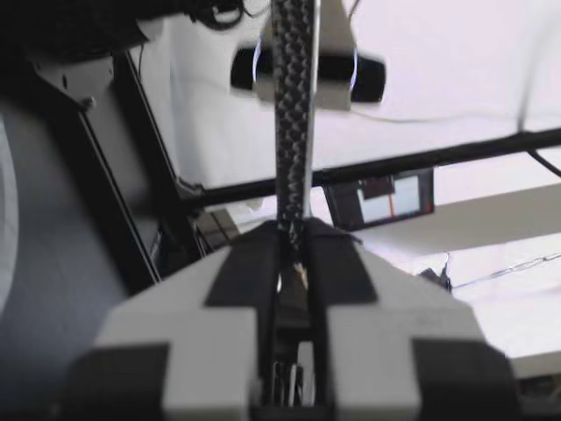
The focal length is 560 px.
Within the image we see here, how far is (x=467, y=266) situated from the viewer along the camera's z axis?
2688 mm

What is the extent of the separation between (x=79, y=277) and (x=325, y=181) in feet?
1.106

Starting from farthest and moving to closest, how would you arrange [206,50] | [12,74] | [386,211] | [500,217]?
[500,217]
[386,211]
[206,50]
[12,74]

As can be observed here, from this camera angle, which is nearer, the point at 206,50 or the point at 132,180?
the point at 132,180

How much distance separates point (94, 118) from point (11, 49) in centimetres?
14.6

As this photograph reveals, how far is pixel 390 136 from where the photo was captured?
77.2 cm

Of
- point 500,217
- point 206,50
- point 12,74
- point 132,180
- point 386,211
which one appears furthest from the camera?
point 500,217

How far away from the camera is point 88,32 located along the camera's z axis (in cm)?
45.0

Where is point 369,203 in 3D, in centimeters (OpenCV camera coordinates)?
(24.3, -1.3, 190.3)

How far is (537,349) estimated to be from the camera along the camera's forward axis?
10.551 ft

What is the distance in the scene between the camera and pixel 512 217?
2.506 metres

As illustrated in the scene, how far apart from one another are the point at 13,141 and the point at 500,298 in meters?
2.925

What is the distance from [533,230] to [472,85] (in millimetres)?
2016

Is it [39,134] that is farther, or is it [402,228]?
[402,228]

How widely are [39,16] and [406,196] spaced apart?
1.554 metres

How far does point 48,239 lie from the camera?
1.464ft

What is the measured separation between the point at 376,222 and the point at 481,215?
75.1cm

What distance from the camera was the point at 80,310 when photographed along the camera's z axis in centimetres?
47.7

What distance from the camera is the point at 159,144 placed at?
2.284 ft

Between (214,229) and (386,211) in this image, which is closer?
(214,229)

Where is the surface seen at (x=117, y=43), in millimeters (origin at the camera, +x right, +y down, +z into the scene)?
(-151, -138, 467)

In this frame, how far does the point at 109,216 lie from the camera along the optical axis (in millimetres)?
555

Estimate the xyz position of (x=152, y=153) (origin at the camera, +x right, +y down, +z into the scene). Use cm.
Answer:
(-18.1, -6.7, 69.5)
